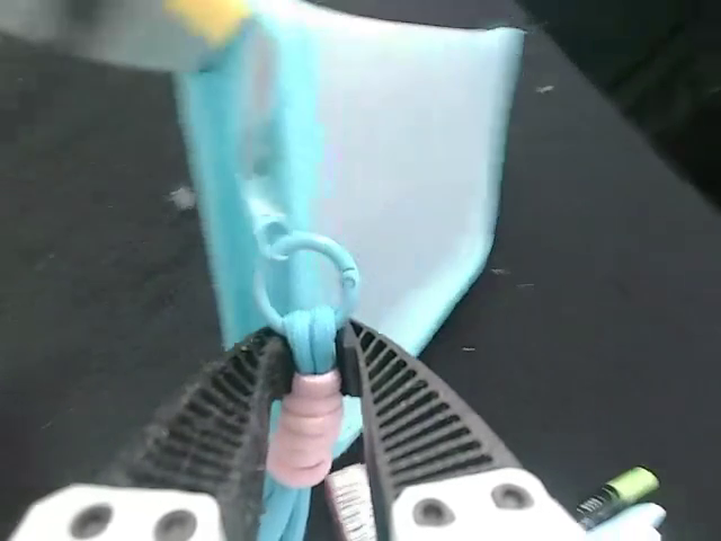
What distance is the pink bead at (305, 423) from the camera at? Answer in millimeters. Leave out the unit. 122
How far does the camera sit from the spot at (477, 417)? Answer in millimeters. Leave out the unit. 91
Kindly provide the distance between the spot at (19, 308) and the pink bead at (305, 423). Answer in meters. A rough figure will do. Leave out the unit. 0.19
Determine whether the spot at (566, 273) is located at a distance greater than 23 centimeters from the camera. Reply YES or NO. YES
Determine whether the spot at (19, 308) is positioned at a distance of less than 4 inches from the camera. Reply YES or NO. NO
